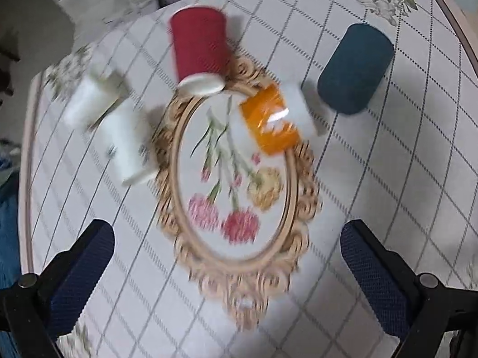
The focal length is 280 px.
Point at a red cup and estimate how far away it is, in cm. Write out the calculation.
Location: (197, 27)
Edges: (174, 53), (228, 48)
Apparent span = sqrt((228 - 174)^2 + (53 - 48)^2) = 54 px
Physical span ≈ 7.5 cm
Distance from the camera = focal length * physical span / apparent span = 280 * 7.5 / 54 = 38.9 cm
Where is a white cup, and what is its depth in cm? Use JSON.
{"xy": [127, 129], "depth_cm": 35.3}
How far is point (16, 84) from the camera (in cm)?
181.4
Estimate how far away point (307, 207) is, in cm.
32.3
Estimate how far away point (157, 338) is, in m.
0.32
